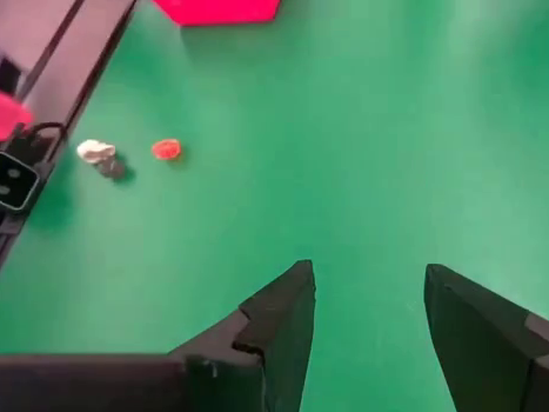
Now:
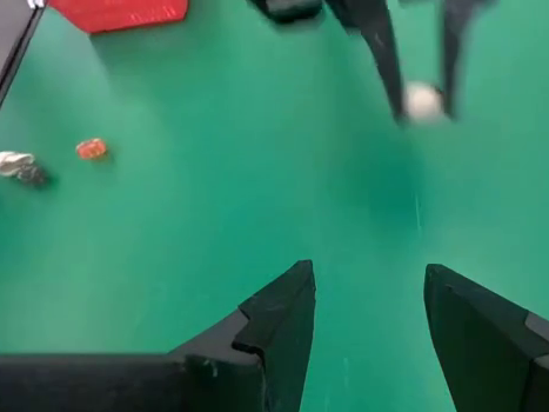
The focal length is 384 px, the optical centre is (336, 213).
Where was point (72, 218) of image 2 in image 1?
[142, 216]
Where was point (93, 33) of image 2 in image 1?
[185, 26]
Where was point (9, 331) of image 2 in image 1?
[76, 319]
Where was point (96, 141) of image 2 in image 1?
[173, 143]
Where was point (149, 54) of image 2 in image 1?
[235, 54]
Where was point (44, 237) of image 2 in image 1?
[115, 230]
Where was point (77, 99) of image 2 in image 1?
[161, 92]
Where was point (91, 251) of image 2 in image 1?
[155, 254]
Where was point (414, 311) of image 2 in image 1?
hidden
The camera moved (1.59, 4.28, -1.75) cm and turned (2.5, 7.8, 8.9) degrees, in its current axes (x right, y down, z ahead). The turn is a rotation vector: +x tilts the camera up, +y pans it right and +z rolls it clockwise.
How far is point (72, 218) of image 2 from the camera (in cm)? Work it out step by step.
Same point in image 1: (142, 216)
Lens distortion: small
Corrected for the turn = (142, 216) rotated by (-2.5, -7.8, -8.9) degrees = (75, 271)
Shift in y = 271 - 218 = 53 px
Pixels from centre = 271 - 213 = 58 px
Depth = (focal length * move down - pixels from centre * move ahead) / shift = (384 * 4.28 - 58 * (-1.75)) / 53 = (1643.52 - (-101.5)) / 53 = 1745.02 / 53 = 32.9 cm
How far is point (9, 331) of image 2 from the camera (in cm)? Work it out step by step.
Same point in image 1: (76, 319)
Lens distortion: small
Corrected for the turn = (76, 319) rotated by (-2.5, -7.8, -8.9) degrees = (11, 399)
Shift in y = 399 - 331 = 68 px
Pixels from centre = 399 - 213 = 186 px
Depth = (focal length * move down - pixels from centre * move ahead) / shift = (384 * 4.28 - 186 * (-1.75)) / 68 = (1643.52 - (-325.5)) / 68 = 1969.02 / 68 = 29.0 cm
